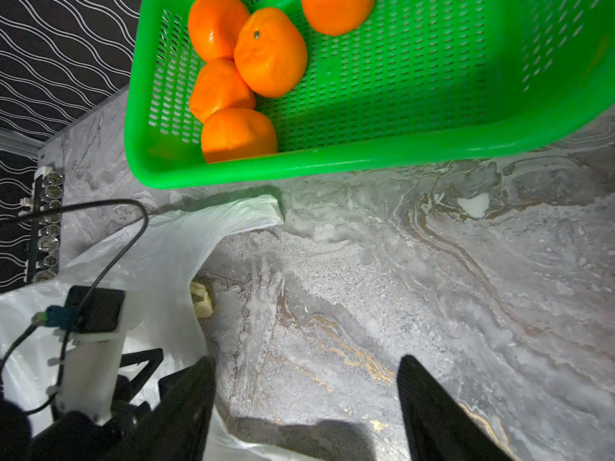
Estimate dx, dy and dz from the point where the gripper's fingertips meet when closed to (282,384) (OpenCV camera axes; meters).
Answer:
(-0.026, 0.096, 0.168)

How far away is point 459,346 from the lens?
0.665 feet

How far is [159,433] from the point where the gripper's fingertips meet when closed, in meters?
0.05

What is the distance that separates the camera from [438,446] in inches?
2.80

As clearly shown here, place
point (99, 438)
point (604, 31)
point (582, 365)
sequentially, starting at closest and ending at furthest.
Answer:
point (604, 31) < point (582, 365) < point (99, 438)

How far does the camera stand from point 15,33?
395 mm

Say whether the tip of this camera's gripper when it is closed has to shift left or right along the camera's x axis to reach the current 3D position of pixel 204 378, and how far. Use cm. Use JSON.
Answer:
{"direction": "left", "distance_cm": 3.6}

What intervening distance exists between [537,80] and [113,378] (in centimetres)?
37.6

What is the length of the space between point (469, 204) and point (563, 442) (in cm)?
16.0

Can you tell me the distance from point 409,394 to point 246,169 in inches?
6.33

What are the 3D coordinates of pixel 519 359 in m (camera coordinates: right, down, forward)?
(0.153, 0.086, 0.187)

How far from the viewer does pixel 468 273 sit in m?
0.21

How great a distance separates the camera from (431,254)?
0.22 m

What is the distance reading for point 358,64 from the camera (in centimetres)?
26.3

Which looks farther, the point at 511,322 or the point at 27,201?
the point at 27,201

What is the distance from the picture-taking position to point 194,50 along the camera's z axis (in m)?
0.32

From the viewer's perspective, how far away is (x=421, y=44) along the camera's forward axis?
24.0cm

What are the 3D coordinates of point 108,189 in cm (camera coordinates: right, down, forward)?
(-34.5, -6.7, 44.8)

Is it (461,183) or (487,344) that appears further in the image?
(461,183)

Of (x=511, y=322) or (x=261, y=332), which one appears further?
(x=261, y=332)

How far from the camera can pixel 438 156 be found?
139mm

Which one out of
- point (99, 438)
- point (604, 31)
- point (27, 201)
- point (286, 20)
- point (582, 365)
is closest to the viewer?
point (604, 31)

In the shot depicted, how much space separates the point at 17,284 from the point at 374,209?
811 millimetres

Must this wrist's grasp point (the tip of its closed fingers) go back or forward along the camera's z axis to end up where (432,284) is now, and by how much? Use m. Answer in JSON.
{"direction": "forward", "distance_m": 0.119}

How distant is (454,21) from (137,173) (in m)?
0.33

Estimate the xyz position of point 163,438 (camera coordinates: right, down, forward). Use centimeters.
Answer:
(-3.6, 4.8, 6.6)

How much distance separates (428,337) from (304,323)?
0.373 feet
